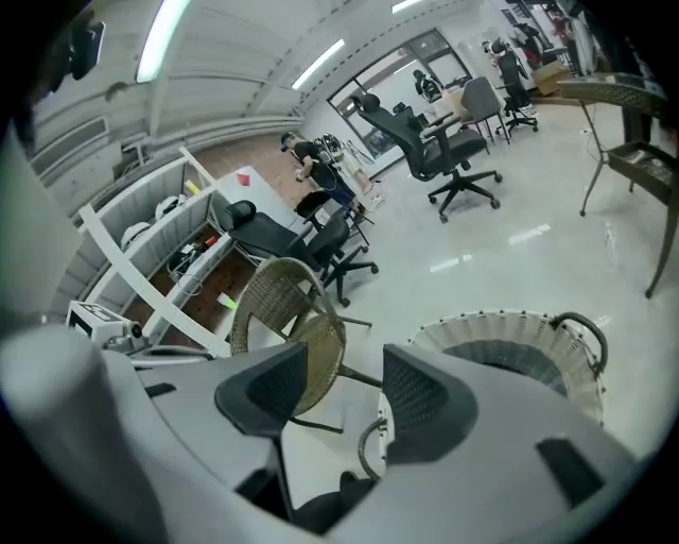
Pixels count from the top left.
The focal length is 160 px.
Give me the range from the camera to the wicker chair seen at (285, 318). No need to be exact. Tell me briefly.
I'd say 719 millimeters.

Report the depth value at the surface at (358, 384). No need to be exact. Tell me briefly.
Somewhere near 722 millimeters.

Distance of the surface at (398, 260) from the lens? No need to be exact. Tell me briefly.
Approximately 1190 millimeters.

distance from the surface at (467, 171) to the wicker chair seen at (285, 318)? No need to be exact. Tell me briefly.
Somewhere around 2067 millimeters.

I want to know how far the surface at (436, 202) is from the camera. No need to be exact. Tell me briefly.
I'd estimate 1337 millimeters.

Where along the depth axis is the surface at (455, 349), counting from the camera? No need to be exact. Tell me briefly.
Approximately 354 millimeters.

